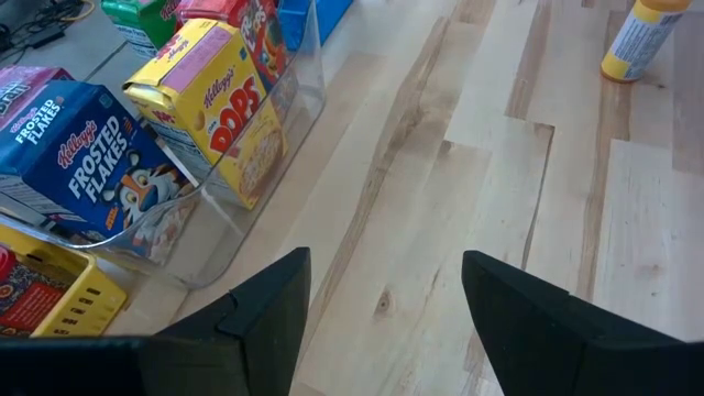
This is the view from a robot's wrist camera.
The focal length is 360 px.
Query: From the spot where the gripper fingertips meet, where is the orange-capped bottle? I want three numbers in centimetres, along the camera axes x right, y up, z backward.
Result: (22.4, 15.4, -18.0)
